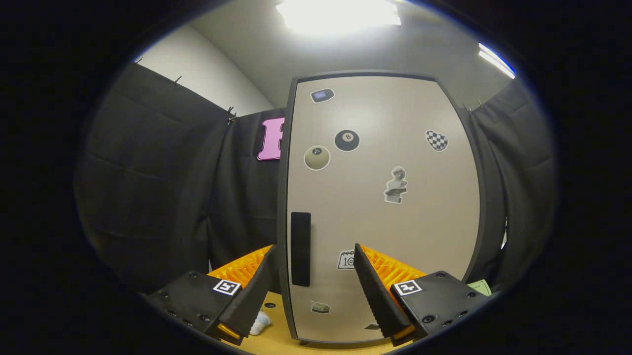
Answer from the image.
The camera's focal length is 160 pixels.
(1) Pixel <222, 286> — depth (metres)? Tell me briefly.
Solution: It's roughly 0.058 m from the lens.
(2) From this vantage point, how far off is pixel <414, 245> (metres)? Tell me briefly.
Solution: It's roughly 0.190 m from the lens.
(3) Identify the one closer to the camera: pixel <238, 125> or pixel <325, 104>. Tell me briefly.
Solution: Pixel <325, 104> is the nearer one.
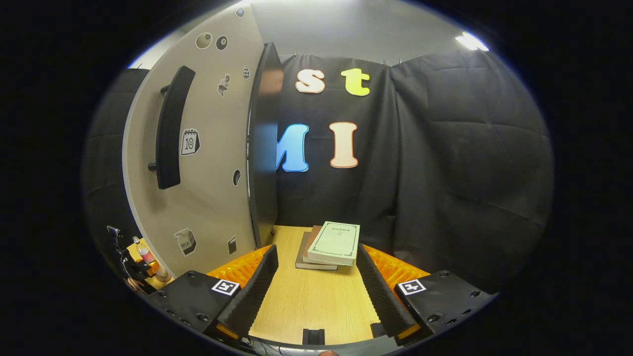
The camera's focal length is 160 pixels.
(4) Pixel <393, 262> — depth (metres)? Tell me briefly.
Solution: It's roughly 0.099 m from the lens.
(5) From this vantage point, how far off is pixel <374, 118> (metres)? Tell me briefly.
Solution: It's roughly 0.779 m from the lens.
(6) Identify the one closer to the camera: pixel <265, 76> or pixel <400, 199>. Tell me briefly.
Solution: Pixel <265, 76> is the nearer one.
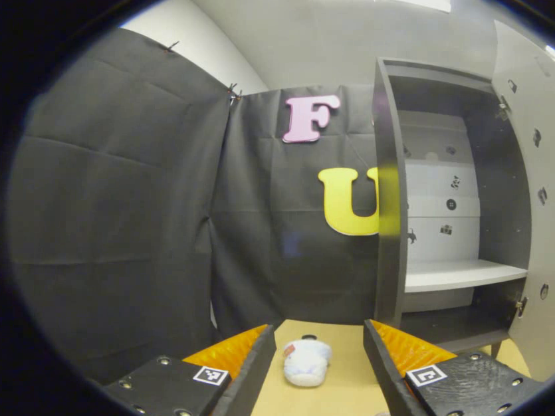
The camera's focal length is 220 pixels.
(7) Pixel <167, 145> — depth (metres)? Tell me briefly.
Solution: It's roughly 0.844 m from the lens.
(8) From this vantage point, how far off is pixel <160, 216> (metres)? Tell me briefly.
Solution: It's roughly 0.801 m from the lens.
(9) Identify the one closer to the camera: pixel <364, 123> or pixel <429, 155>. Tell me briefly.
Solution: Pixel <429, 155> is the nearer one.
